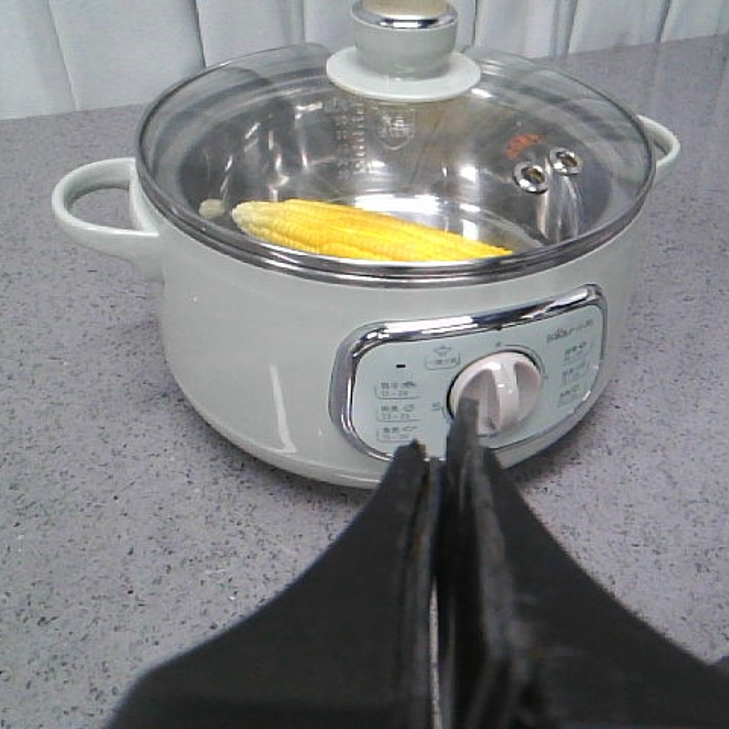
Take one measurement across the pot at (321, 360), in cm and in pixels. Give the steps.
True size ≈ 25.6 cm
Edge pixels: (186, 394), (597, 92)
Apparent size = sqrt((597 - 186)^2 + (394 - 92)^2) = 510 px
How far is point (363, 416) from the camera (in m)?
0.294
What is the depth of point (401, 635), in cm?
6.7
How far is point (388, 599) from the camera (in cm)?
7.3
